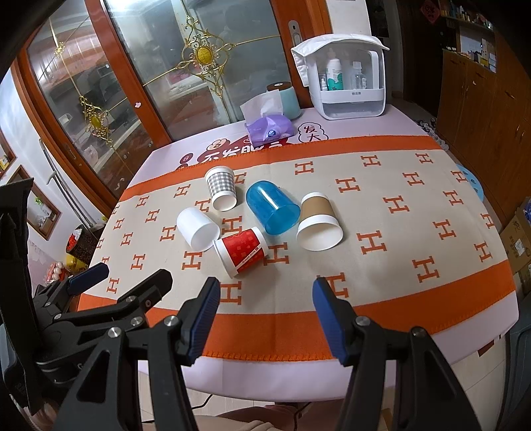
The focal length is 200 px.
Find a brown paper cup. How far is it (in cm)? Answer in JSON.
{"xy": [319, 231], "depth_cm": 35.6}
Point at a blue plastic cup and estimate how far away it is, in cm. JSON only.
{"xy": [273, 208], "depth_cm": 33.8}
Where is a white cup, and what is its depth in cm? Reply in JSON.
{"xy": [196, 226], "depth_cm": 36.5}
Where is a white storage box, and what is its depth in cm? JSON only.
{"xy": [347, 102], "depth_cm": 54.1}
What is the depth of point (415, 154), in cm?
41.9
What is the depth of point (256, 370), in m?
0.25
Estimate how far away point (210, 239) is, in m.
0.40
